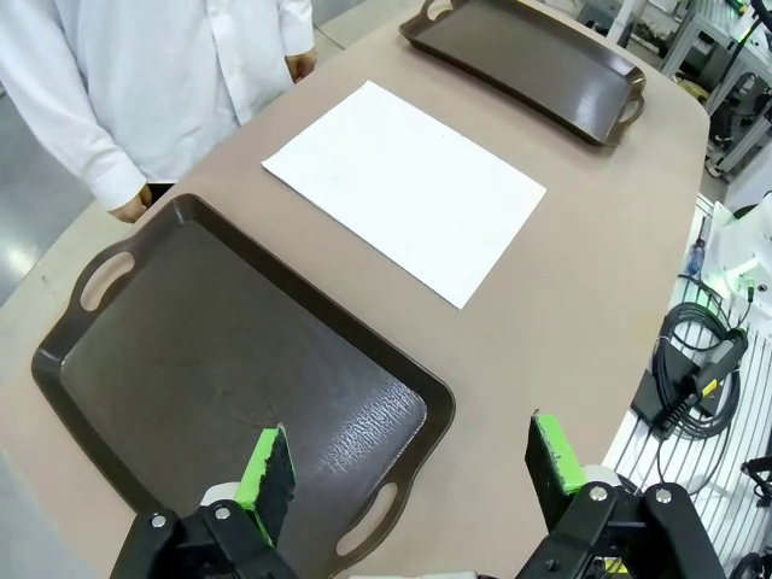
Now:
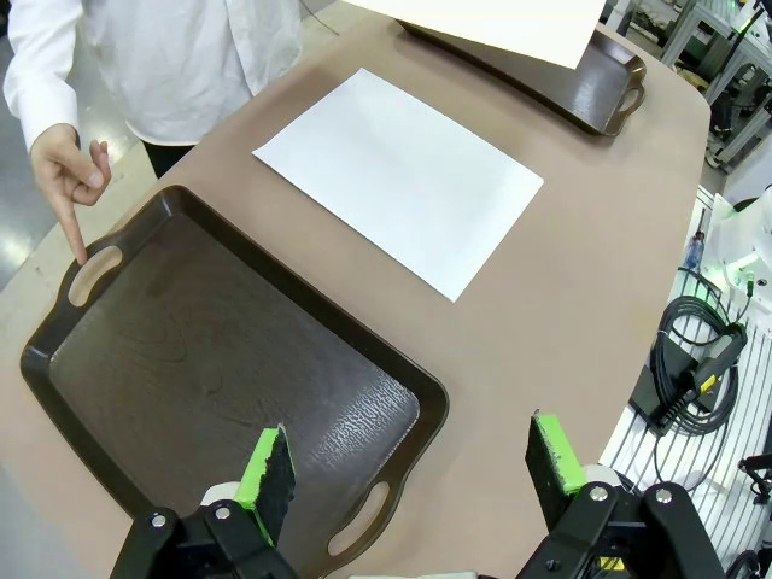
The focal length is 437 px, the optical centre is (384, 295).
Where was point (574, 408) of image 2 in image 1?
[578, 411]
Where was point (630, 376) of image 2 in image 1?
[632, 381]
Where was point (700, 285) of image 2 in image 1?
[701, 291]
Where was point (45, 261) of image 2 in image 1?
[51, 269]
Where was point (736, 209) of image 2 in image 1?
[736, 216]
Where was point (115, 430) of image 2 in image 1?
[125, 431]
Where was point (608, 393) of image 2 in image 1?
[611, 397]
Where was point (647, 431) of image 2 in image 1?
[649, 435]
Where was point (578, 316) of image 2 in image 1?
[580, 321]
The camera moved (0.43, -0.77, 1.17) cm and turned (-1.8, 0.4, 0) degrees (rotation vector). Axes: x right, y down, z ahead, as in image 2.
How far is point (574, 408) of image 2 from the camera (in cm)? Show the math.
Same point in image 1: (578, 411)
Lens distortion: too large to triangulate
Depth ≈ 41.9 cm
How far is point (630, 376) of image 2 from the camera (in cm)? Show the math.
Same point in image 1: (632, 381)
Lens distortion: too large to triangulate
Depth ≈ 43.5 cm
